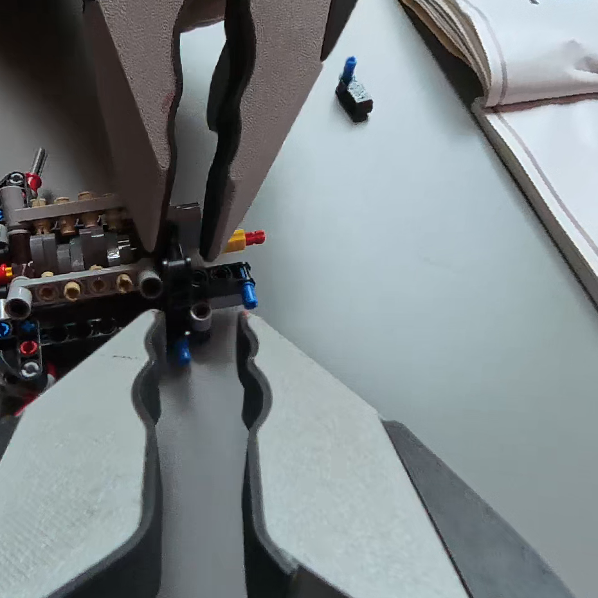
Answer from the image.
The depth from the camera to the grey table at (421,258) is 22.0 cm.
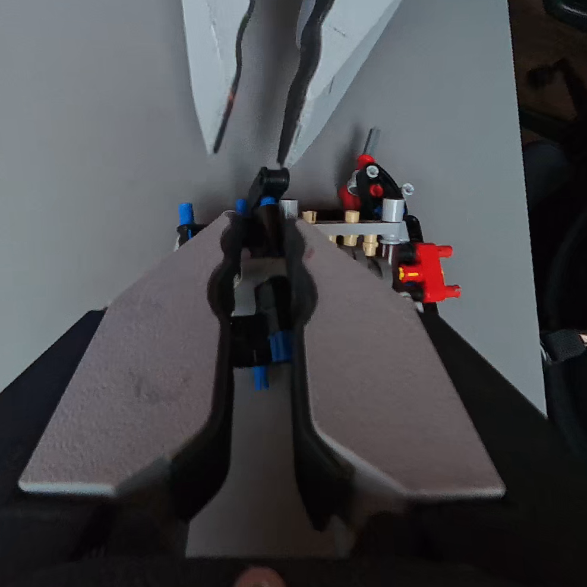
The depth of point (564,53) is 139.0 cm.
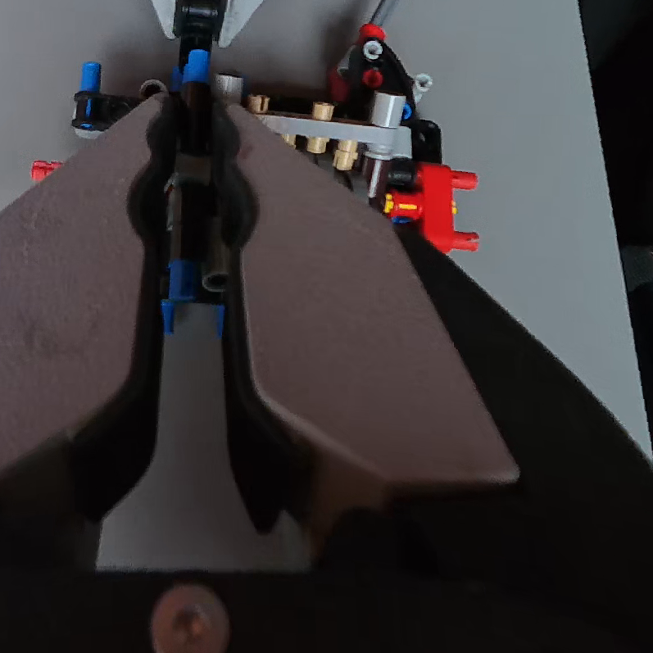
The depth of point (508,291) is 21.3 cm.
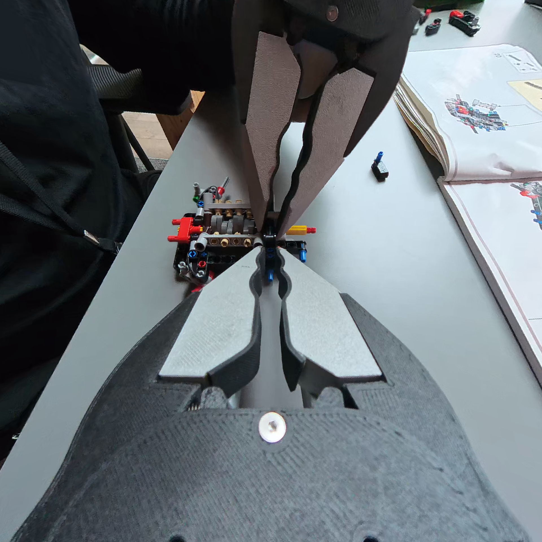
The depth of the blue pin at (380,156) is 21.8 cm.
